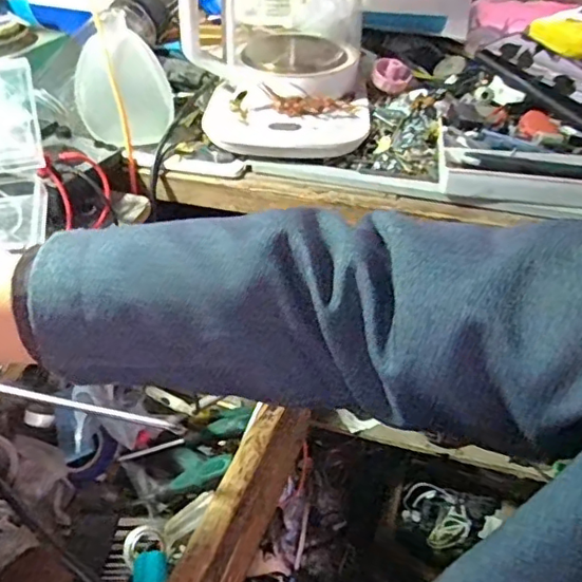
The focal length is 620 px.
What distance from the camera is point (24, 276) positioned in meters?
0.30

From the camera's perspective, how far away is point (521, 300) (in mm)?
265

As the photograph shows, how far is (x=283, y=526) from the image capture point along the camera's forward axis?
3.602 feet

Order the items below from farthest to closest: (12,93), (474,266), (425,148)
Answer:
(425,148) > (12,93) > (474,266)

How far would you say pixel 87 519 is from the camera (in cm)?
54.9

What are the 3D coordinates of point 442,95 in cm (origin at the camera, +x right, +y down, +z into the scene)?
(16.3, -21.1, 65.5)

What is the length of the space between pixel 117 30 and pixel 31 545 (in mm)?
467

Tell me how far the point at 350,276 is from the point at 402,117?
36.9 cm

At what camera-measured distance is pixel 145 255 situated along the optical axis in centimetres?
30.3

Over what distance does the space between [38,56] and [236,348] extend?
54.4 cm

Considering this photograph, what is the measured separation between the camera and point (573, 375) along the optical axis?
10.04 inches

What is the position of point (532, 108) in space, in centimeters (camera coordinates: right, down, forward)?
(23.9, -18.0, 59.8)

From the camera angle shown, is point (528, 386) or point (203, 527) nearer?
point (528, 386)

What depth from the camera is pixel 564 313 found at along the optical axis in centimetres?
25.7

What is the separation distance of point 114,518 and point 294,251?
36.4cm

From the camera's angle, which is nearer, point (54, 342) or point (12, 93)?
point (54, 342)

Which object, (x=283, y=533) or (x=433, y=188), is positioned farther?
(x=283, y=533)

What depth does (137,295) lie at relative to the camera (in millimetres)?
300

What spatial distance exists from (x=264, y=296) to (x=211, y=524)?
219mm

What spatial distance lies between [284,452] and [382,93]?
38.2 centimetres

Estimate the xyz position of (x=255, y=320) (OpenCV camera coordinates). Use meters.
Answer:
(-0.018, 0.014, 0.307)

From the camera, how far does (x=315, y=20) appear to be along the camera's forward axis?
709 mm

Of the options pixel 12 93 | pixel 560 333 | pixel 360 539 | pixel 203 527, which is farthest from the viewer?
pixel 360 539
